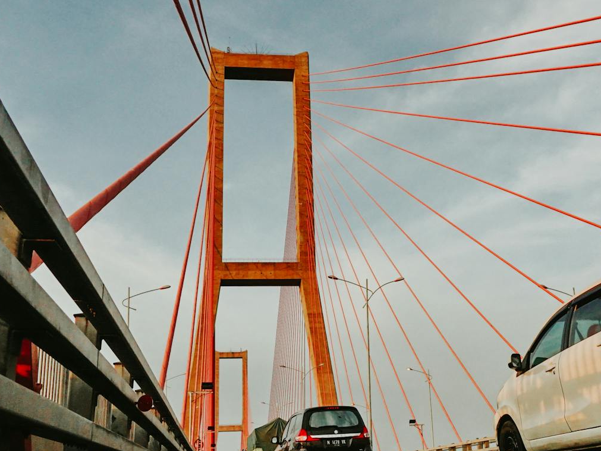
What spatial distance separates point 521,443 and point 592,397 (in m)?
1.73

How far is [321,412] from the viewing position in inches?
588

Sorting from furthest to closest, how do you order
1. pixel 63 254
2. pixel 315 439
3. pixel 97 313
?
pixel 315 439 → pixel 97 313 → pixel 63 254

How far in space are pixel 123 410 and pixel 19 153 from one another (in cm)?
317

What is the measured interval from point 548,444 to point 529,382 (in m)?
0.74

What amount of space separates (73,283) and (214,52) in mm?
26474

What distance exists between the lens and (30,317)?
2.69m

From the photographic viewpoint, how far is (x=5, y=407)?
2289 mm

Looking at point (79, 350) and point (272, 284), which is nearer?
point (79, 350)

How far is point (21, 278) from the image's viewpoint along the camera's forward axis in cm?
247

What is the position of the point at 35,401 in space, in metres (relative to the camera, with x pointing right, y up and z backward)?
(-0.85, -0.57, -2.64)

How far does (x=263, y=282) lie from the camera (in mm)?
29228

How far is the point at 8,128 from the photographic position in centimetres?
229

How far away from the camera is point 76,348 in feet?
10.8

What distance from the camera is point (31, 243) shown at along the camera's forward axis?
9.76 ft

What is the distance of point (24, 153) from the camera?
2.45 metres

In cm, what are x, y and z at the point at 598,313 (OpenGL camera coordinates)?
(259, -77, -683)

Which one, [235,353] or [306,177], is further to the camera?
[235,353]

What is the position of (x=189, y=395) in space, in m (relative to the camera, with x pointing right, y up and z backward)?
(-3.67, -5.68, -27.04)

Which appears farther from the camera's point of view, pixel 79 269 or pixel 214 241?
pixel 214 241

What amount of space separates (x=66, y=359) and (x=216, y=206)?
24.3 metres

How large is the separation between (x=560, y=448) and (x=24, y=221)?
583 centimetres

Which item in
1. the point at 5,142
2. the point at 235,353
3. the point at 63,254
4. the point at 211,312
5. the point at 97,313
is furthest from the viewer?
the point at 235,353
